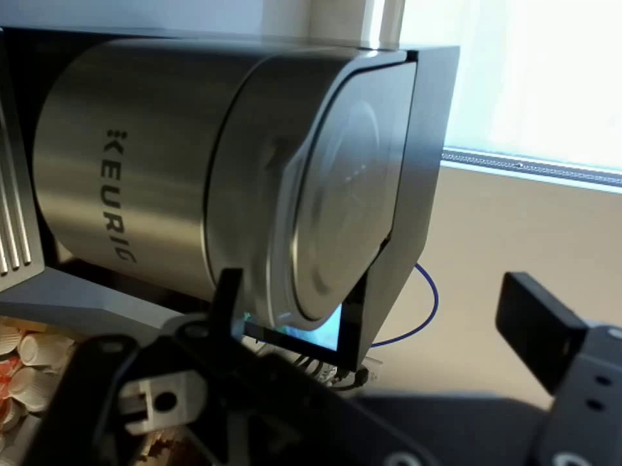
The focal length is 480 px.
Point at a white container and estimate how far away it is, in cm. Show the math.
Pixel: (32, 387)
Edges: (23, 404), (39, 372)
Apparent size = sqrt((39 - 23)**2 + (404 - 372)**2) = 36 px
True size ~ 3.1 cm
Distance from the camera = focal length * true size / apparent size = 480 * 3.1 / 36 = 41.3 cm
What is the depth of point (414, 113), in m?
0.306
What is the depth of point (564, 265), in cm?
81.8
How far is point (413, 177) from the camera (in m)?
0.347
